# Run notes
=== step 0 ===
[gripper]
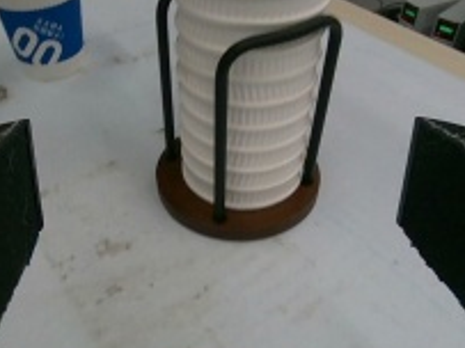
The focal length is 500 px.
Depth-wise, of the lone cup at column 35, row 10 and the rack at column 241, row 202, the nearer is the rack.
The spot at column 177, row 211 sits 11.9 inches from the camera.
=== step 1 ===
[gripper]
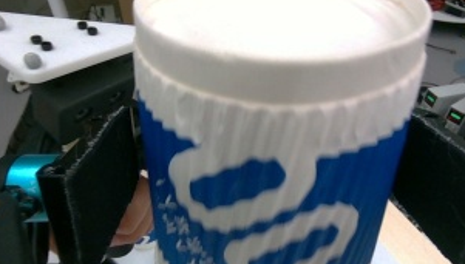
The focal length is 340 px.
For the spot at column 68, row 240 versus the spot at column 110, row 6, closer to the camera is the spot at column 68, row 240.
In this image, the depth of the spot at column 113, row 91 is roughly 6.7 inches.
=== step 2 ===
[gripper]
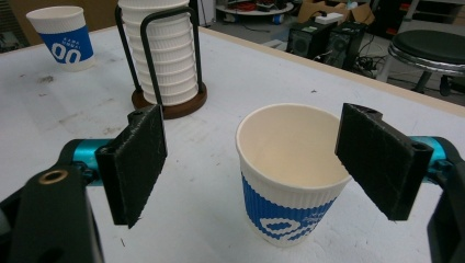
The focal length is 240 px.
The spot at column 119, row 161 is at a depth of 2.7 inches.
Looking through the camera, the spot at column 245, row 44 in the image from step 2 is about 20.7 inches away.
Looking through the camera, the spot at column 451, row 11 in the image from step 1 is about 92.4 inches away.
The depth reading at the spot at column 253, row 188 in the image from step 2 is 5.8 inches.
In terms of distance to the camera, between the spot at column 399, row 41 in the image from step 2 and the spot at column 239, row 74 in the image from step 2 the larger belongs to the spot at column 399, row 41 in the image from step 2.
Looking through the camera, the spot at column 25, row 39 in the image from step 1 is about 5.6 inches away.
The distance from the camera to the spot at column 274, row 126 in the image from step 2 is 7.3 inches.
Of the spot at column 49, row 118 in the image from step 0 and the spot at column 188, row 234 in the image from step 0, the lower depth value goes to the spot at column 188, row 234 in the image from step 0.
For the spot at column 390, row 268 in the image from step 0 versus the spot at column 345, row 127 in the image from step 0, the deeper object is the spot at column 345, row 127 in the image from step 0.
